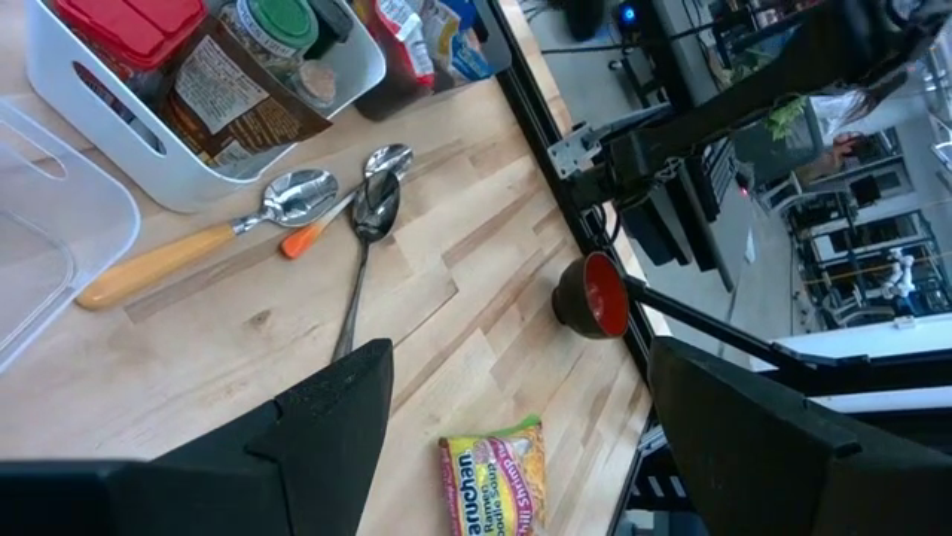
How far away along the pointing direction is the orange handle from the gripper fingertips? Tell me briefly.
The orange handle is 19.0 cm ahead.
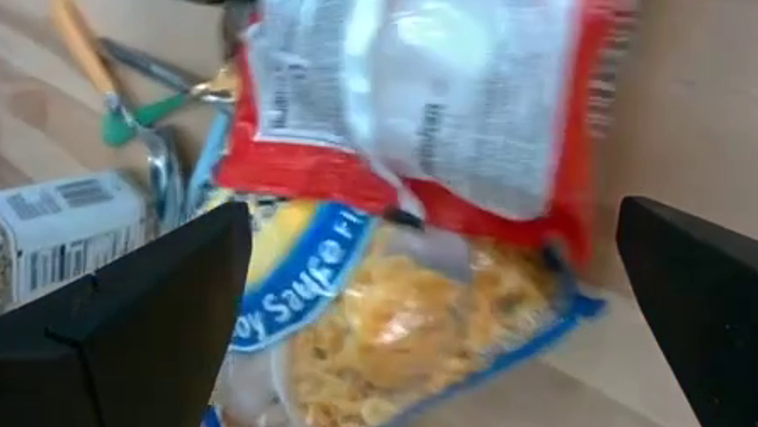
How far away along the pointing direction is the yellow snack bag near <381, 318> from the gripper fingertips? Tell me briefly.
The yellow snack bag near <381, 318> is 2.8 cm ahead.
